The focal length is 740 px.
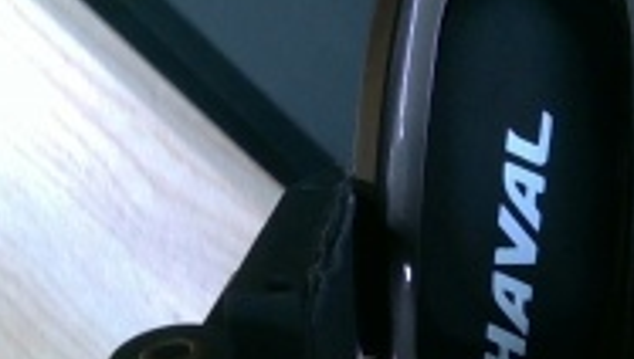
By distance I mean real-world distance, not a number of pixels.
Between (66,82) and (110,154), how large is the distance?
0.02 metres

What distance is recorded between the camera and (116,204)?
21.1cm

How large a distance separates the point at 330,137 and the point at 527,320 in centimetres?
13.0

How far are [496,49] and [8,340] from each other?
7.24 inches

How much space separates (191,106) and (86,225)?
0.141 feet

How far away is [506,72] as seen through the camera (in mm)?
75

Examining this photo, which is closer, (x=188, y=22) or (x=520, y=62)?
(x=520, y=62)

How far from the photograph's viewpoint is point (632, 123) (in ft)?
0.24

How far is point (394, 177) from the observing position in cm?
7.9

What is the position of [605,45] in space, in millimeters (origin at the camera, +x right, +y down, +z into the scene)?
(29, -14, 72)

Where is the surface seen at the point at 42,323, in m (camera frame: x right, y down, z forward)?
(-0.073, 0.040, 0.216)

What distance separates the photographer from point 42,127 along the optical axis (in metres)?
0.21

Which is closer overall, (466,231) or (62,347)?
(466,231)

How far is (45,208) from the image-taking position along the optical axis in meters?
0.21

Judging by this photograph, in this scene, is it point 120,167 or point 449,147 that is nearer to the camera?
point 449,147

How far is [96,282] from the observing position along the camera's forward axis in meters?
0.21

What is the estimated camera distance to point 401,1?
7.5 centimetres

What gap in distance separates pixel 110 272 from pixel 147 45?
62 millimetres

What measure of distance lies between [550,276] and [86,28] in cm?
16.0

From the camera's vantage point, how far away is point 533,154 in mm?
77

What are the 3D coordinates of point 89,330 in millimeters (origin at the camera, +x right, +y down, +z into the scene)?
(-61, 42, 216)
